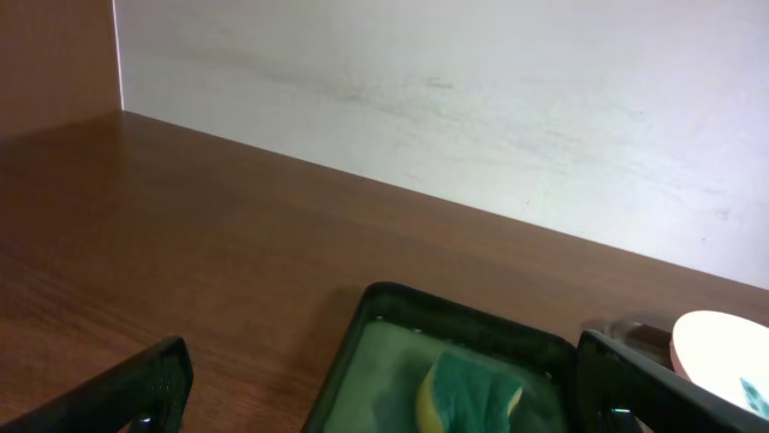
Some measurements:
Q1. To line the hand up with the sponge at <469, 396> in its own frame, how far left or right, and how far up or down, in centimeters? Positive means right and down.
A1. (+5.7, +15.3)

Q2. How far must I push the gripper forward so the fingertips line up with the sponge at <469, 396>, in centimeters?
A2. 11.3

